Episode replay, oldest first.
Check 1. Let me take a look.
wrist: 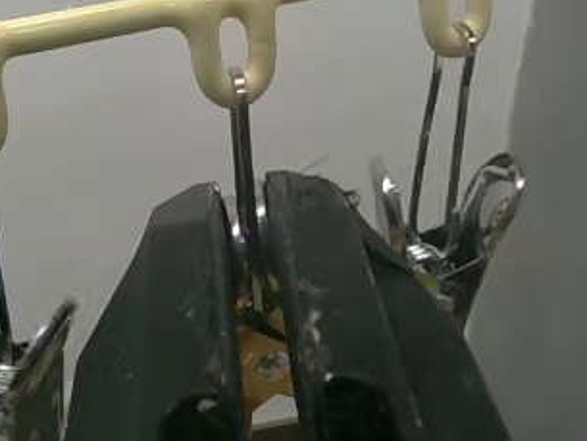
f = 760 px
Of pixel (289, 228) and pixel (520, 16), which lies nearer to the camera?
pixel (289, 228)
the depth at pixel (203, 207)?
0.098m
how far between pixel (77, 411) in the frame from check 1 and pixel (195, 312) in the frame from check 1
0.014m
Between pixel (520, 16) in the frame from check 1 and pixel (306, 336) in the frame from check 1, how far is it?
0.924m
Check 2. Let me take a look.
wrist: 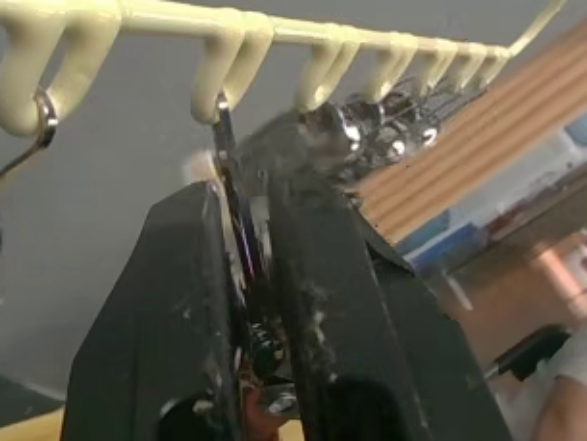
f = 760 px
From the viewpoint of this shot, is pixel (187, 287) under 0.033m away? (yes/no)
no
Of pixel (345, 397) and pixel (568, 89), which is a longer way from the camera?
pixel (568, 89)
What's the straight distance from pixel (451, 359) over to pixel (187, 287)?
0.026m
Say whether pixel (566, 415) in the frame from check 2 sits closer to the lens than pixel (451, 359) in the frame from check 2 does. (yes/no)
no
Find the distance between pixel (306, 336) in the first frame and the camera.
0.071m
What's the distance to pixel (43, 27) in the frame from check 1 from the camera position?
0.114m
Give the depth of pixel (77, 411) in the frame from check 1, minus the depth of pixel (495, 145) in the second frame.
-0.397m
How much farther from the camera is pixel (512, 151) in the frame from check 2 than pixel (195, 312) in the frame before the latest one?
0.392m
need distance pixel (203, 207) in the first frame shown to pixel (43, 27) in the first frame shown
0.043m
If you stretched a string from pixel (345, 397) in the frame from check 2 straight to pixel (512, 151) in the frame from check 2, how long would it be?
0.422m
